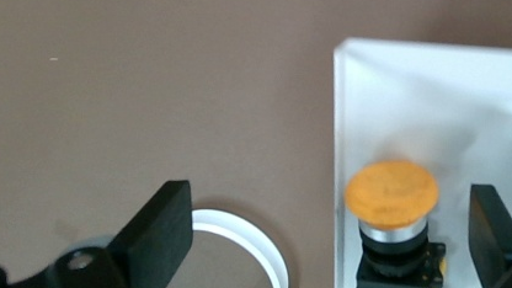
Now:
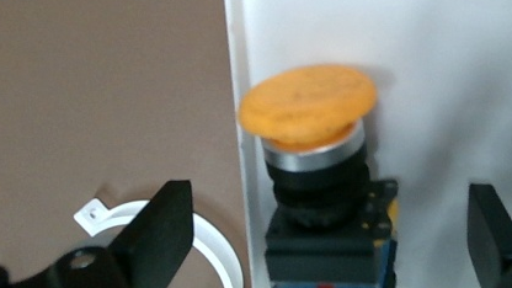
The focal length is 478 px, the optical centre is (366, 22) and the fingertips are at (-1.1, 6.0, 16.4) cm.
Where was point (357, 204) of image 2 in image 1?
[420, 264]
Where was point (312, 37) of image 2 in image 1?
[392, 135]
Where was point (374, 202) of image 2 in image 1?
[430, 260]
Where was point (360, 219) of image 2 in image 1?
[421, 273]
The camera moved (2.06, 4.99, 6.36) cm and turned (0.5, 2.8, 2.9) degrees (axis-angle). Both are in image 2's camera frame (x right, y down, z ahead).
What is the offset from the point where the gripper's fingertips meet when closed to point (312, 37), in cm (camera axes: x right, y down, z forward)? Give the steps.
Same point in image 1: (392, 135)
Lens distortion: small
With the camera's turn undone = (392, 135) rotated by (-0.5, -2.8, -2.9) degrees = (374, 138)
Parallax in y = 138 − 37 = 101 px
Pixels from centre = 138 − 22 = 116 px
Depth = (focal length × move down − pixels from centre × move ahead) ÷ parallax = (478 × 4.99 − 116 × 6.36) ÷ 101 = (2385.22 − 737.76) ÷ 101 = 1647.46 ÷ 101 = 16.3 cm
Right of the camera = (x − centre x) × depth ÷ focal length = (312 − 366) × 16.3 ÷ 478 = -1.8 cm
Down from the camera = (y − centre y) × depth ÷ focal length = (37 − 22) × 16.3 ÷ 478 = 0.5 cm
From the fingertips = (right, down, depth) − fingertips = (-1.8, 0.5, 16.3) − (-1.1, 6.0, 16.4) = (-0.7, -5.5, -0.1) cm
Is that point where the fingertips would close? no
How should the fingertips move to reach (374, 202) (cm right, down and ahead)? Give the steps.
Same point in image 1: (430, 260)
Lens distortion: small
With the camera's turn undone = (430, 260) rotated by (-0.5, -2.8, -2.9) degrees = (419, 261)
Parallax in y = 261 − 202 = 59 px
Pixels from centre = 261 − 22 = 239 px
Depth = (focal length × move down − pixels from centre × move ahead) ÷ parallax = (478 × 4.99 − 239 × 6.36) ÷ 59 = (2385.22 − 1520.04) ÷ 59 = 865.18 ÷ 59 = 14.7 cm
Right of the camera = (x − centre x) × depth ÷ focal length = (374 − 366) × 14.7 ÷ 478 = 0.2 cm
Down from the camera = (y − centre y) × depth ÷ focal length = (202 − 22) × 14.7 ÷ 478 = 5.5 cm
From the fingertips = (right, down, depth) − fingertips = (0.2, 5.5, 14.7) − (-1.1, 6.0, 16.4) = (1.3, -0.5, -1.7) cm
Is that point where the fingertips would close? yes
